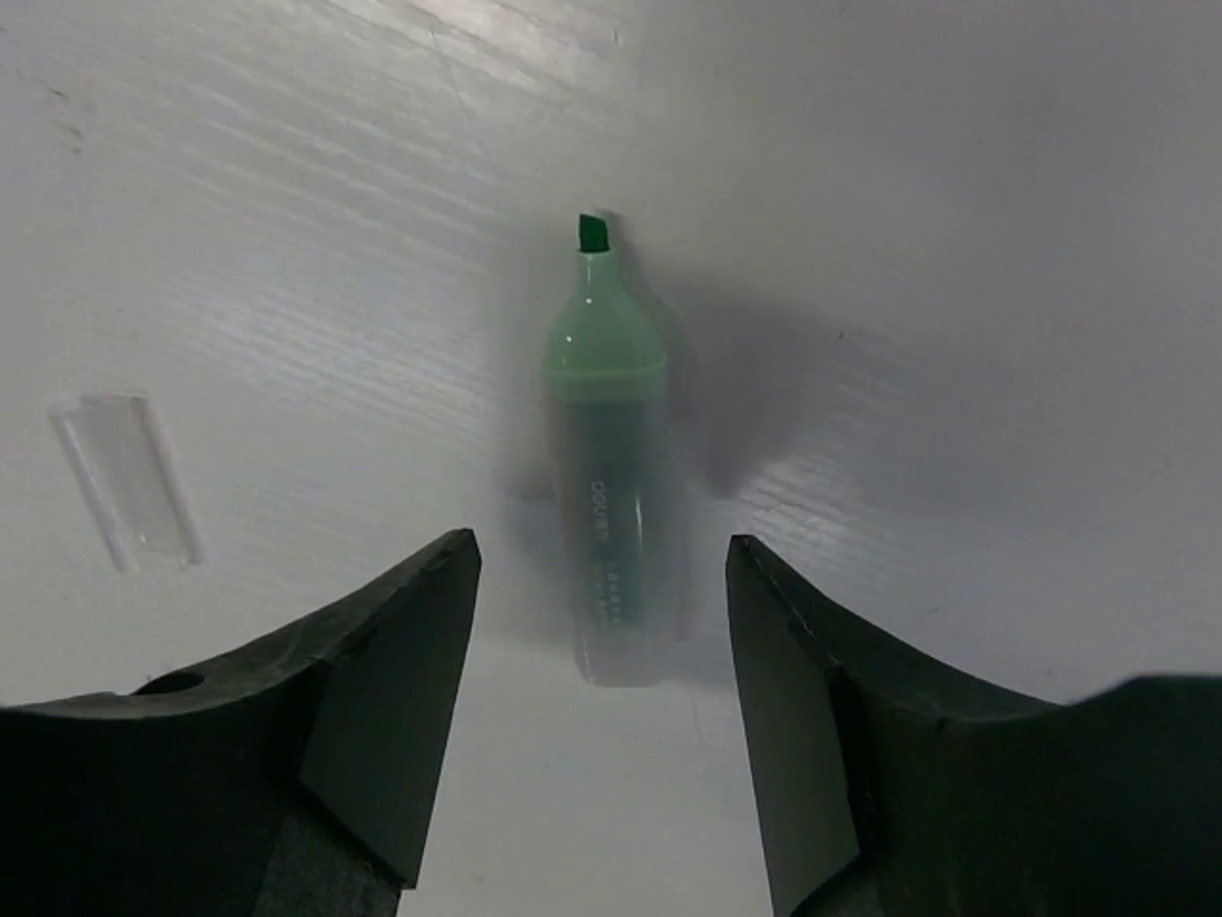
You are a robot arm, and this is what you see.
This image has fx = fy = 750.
The green marker is approximately 2.2 centimetres in width.
The range from the camera to the green marker is 13.9 centimetres.
